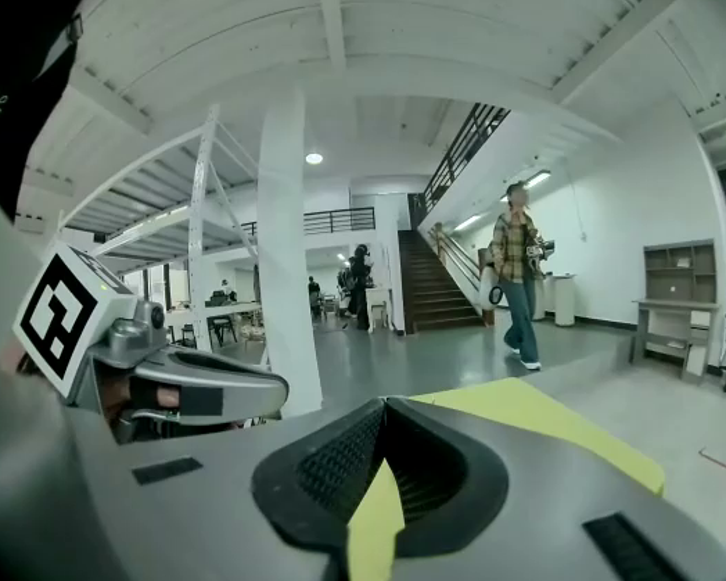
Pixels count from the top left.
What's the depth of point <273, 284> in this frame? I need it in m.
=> 1.234 meters.
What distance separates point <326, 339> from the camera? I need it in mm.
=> 3602 millimeters.
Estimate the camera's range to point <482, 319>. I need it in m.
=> 3.266 meters.
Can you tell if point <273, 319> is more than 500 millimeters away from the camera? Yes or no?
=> Yes.
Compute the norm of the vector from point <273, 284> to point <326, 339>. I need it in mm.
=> 2526 millimeters.
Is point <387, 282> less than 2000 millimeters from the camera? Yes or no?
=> No.
